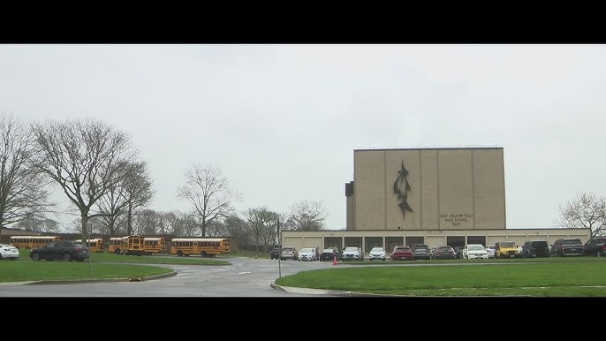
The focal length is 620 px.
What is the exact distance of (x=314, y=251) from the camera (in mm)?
63344

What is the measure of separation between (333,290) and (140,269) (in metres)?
17.5

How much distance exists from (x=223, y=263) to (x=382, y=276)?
25.6 m

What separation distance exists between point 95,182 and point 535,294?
2156 inches

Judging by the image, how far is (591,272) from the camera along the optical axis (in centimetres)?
2495

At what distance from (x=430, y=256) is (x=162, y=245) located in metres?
31.6

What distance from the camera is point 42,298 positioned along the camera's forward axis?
4.12 m

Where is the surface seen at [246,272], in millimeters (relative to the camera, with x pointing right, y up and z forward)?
(-3251, -5913, 36219)

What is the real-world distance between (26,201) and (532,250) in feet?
148

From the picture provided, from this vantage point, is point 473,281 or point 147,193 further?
point 147,193

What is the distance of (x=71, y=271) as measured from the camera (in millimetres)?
31234

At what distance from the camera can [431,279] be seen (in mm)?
23625

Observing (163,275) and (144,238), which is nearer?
(163,275)

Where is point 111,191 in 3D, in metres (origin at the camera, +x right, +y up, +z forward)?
(-21.00, -2.28, 68.62)

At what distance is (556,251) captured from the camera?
160 feet

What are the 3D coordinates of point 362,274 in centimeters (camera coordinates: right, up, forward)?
(268, -467, 2811)

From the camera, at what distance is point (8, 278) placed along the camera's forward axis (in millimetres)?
26719

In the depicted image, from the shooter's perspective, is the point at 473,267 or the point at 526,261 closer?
the point at 473,267

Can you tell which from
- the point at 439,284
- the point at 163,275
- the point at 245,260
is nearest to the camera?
the point at 439,284

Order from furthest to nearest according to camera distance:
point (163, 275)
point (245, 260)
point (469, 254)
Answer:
point (245, 260) > point (469, 254) > point (163, 275)

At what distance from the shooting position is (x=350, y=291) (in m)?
20.9

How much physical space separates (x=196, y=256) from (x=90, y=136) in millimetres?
17687

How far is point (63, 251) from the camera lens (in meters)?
45.0
